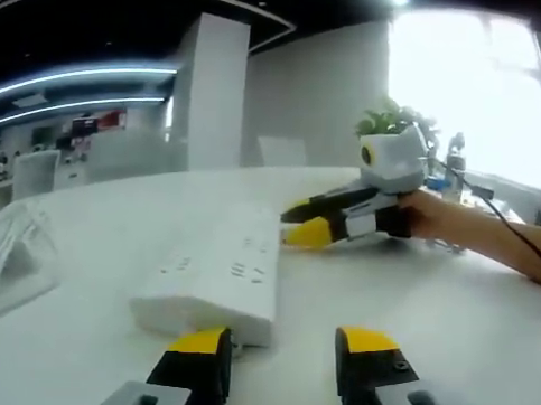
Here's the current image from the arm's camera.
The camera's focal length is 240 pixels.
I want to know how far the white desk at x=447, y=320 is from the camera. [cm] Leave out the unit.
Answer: 12.4
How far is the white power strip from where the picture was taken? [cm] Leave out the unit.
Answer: 12.2
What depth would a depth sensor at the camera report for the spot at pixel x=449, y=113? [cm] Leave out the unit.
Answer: 148.8
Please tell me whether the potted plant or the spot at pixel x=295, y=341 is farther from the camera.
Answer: potted plant
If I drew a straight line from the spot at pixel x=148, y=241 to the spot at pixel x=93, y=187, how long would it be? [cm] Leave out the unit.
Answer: 42.1
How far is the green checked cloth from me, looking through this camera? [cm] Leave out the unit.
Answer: Not in frame
